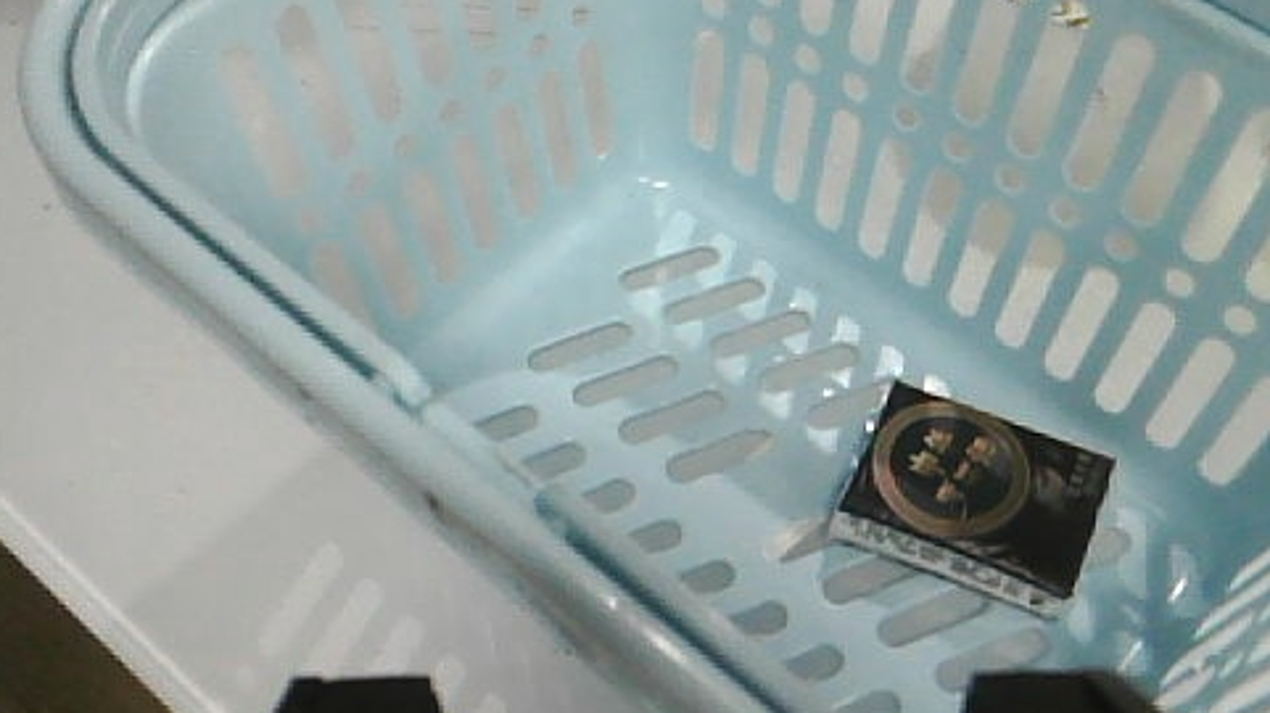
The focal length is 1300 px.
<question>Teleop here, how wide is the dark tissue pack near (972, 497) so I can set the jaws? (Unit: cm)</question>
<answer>About 7.1cm.</answer>
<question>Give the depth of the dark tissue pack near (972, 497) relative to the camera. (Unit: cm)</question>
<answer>About 39.7cm.</answer>
